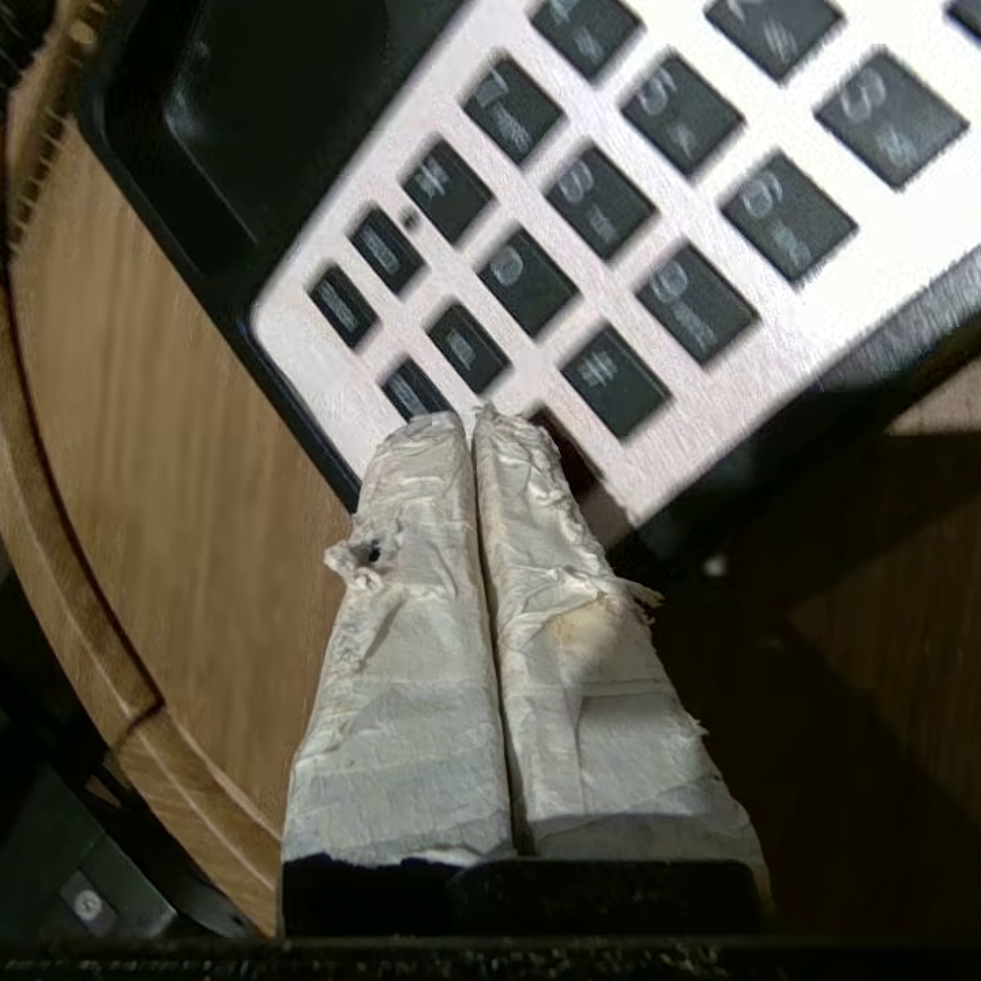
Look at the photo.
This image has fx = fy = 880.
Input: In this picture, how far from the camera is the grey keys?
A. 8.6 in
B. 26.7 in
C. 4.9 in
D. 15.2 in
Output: C
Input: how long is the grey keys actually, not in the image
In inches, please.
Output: 0.5 in.
